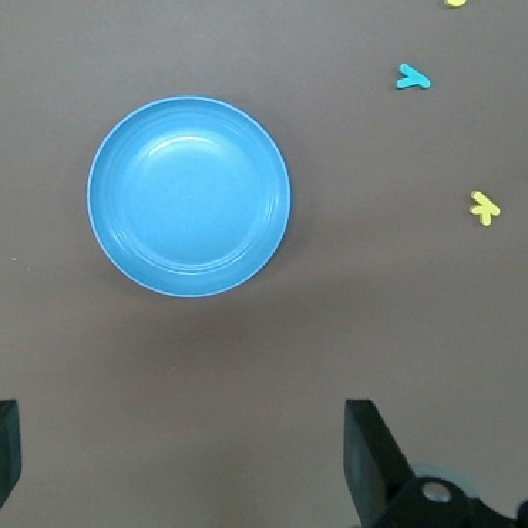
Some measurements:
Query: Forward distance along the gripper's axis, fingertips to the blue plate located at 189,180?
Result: roughly 39.2 centimetres
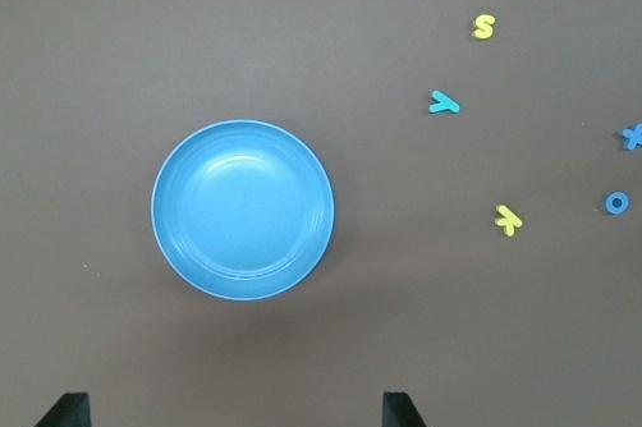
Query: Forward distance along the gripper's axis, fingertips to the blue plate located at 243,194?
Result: roughly 39.2 centimetres
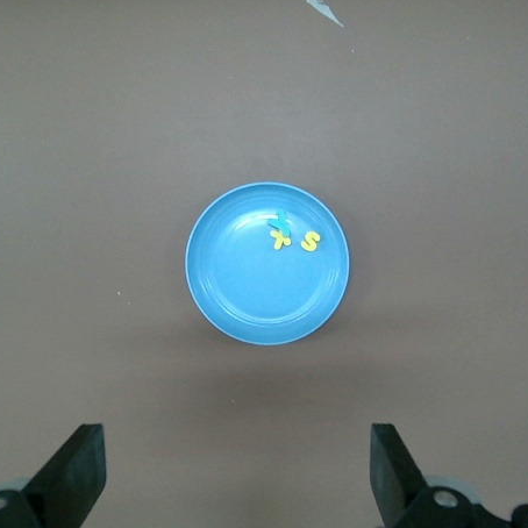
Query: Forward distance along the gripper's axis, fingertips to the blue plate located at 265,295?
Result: roughly 39.9 centimetres
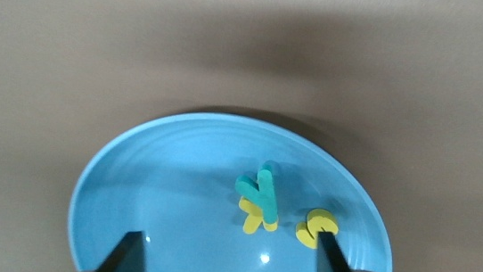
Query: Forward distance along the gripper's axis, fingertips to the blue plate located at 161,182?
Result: roughly 4.9 centimetres
